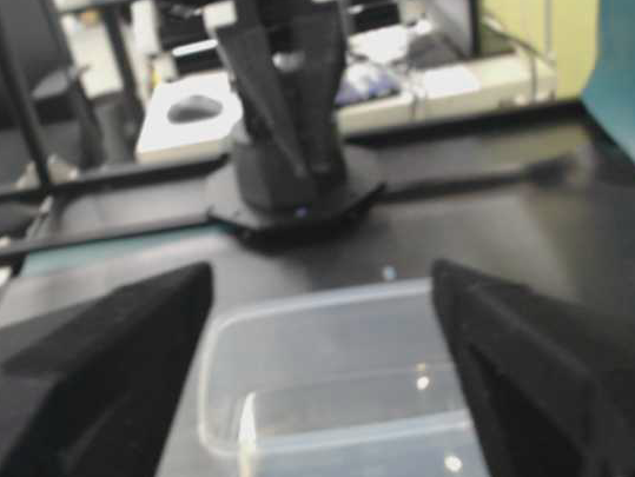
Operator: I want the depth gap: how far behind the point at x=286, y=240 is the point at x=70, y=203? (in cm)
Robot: 13 cm
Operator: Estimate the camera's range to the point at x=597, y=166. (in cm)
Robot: 79 cm
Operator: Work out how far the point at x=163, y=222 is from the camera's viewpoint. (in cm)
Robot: 79 cm
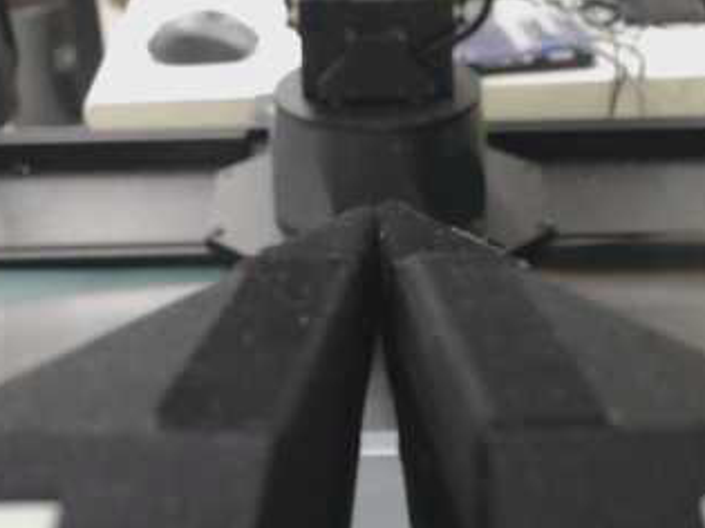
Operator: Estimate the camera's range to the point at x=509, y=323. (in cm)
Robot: 11 cm
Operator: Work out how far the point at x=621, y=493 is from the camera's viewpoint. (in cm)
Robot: 8 cm
